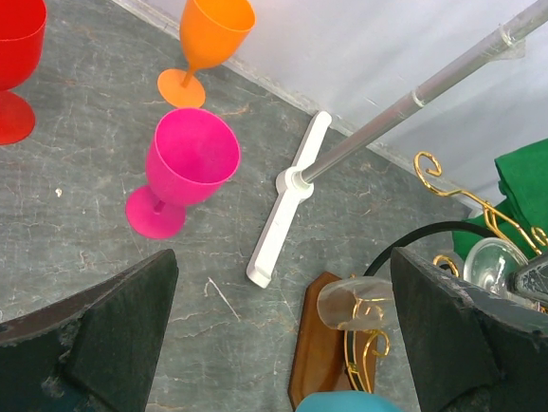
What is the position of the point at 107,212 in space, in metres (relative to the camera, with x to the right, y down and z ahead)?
(-0.198, 0.007, 0.447)

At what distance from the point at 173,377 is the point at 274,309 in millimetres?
155

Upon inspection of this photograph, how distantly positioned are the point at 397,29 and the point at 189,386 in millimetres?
561

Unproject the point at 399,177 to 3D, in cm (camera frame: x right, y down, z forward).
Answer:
(26.8, -6.0, 78.0)

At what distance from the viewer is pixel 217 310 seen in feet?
1.531

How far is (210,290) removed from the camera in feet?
1.548

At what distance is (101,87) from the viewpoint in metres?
0.507

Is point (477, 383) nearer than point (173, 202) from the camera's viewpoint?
Yes

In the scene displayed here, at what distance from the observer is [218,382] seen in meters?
0.433

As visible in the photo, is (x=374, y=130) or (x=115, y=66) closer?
(x=374, y=130)

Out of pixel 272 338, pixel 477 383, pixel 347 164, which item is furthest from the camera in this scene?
pixel 347 164

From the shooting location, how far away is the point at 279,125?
653 millimetres

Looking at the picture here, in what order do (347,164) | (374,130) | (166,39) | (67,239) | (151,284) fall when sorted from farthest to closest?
(347,164), (166,39), (374,130), (67,239), (151,284)

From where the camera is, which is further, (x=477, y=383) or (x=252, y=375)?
(x=252, y=375)

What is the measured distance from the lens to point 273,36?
0.594 metres

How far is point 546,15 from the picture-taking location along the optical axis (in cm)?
31.2

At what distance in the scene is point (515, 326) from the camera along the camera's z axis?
0.231 ft

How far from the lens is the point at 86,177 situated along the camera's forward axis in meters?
0.449

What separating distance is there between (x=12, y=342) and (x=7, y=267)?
381 mm

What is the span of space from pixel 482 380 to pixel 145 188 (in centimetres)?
45.7

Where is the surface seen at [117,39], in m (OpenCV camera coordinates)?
(-0.231, -0.245, 0.550)

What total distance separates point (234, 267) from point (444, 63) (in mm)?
457

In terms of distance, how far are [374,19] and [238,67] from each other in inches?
9.37
